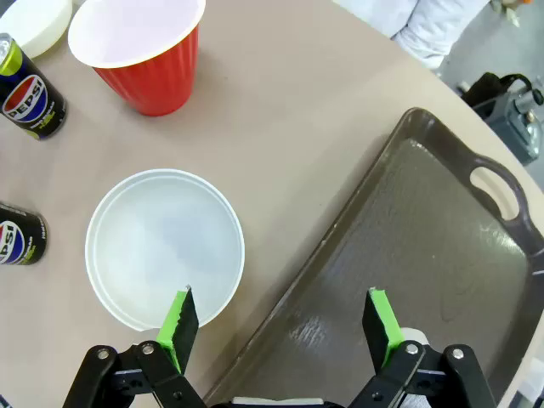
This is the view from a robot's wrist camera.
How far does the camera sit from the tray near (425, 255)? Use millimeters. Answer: Measured from the camera, the tray near (425, 255) is 264 mm away.
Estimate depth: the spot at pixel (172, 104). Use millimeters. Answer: The spot at pixel (172, 104) has a depth from the camera of 244 mm.
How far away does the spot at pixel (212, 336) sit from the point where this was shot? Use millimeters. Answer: Seen from the camera, the spot at pixel (212, 336) lies at a depth of 233 mm.
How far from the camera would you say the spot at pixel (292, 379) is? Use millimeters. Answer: The spot at pixel (292, 379) sits 232 mm from the camera.
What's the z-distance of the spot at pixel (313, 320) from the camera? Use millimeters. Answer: The z-distance from the camera to the spot at pixel (313, 320) is 242 mm.
